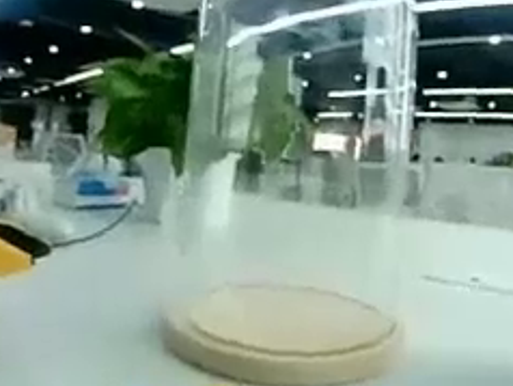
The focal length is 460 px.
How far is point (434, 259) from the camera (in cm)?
61.3
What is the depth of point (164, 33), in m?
4.974
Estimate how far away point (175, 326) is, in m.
0.271
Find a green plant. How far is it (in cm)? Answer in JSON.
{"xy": [147, 87], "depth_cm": 63.4}
